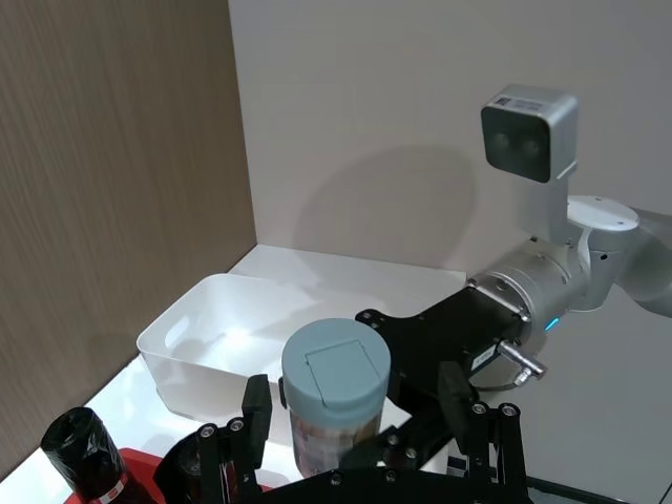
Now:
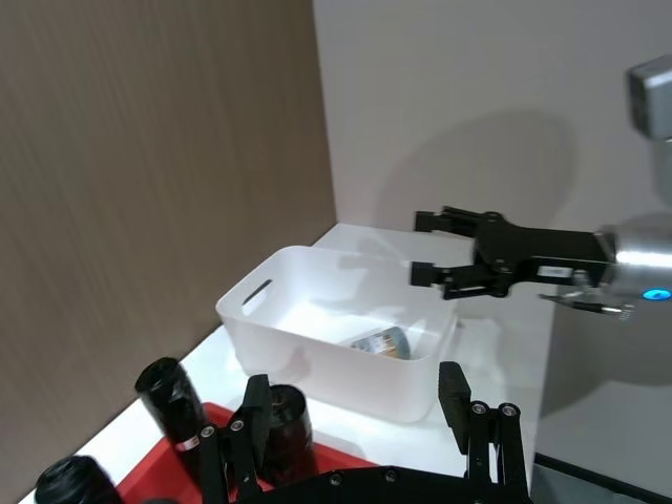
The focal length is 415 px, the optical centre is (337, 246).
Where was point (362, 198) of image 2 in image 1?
[284, 221]
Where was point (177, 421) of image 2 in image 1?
[92, 477]
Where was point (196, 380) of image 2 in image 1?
[109, 421]
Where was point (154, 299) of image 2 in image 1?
[60, 337]
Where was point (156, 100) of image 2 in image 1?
[65, 124]
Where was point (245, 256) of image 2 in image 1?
[162, 284]
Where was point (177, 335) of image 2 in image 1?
[87, 374]
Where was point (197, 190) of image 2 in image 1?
[111, 218]
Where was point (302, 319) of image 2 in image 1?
[225, 348]
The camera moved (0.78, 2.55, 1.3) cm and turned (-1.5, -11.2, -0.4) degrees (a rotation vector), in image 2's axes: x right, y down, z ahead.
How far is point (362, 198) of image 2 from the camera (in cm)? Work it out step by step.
Same point in image 1: (284, 221)
Lens distortion: small
With the camera's turn undone = (284, 221) rotated by (1.5, 11.2, 0.4) degrees = (366, 210)
Shift in y = 210 − 198 = 12 px
Pixels from centre = 210 − 246 = -36 px
Depth = (focal length × move down − pixels from centre × move ahead) / shift = (415 × 2.55 − (-36) × 1.3) / 12 = (1058.25 − (-46.8)) / 12 = 1105.05 / 12 = 92.1 cm
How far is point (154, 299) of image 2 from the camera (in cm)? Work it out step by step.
Same point in image 1: (60, 337)
Lens distortion: small
With the camera's turn undone = (60, 337) rotated by (1.5, 11.2, 0.4) degrees = (165, 316)
Shift in y = 316 − 299 = 17 px
Pixels from centre = 316 − 246 = 70 px
Depth = (focal length × move down − pixels from centre × move ahead) / shift = (415 × 2.55 − 70 × 1.3) / 17 = (1058.25 − 91) / 17 = 967.25 / 17 = 56.9 cm
